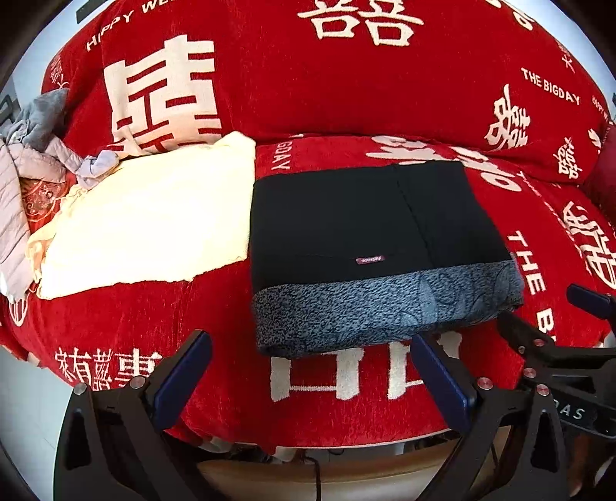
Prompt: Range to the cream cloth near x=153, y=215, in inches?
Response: It's about 12.4 in away.

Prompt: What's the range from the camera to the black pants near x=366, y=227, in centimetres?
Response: Estimated at 20.7 cm.

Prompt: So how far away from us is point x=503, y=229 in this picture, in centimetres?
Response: That's 27.7 cm.

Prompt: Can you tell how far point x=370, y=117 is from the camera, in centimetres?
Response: The camera is 42.3 cm from point x=370, y=117.

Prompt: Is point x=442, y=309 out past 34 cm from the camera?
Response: no

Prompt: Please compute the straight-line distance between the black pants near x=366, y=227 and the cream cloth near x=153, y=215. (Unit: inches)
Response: Around 12.7 in, point to point.

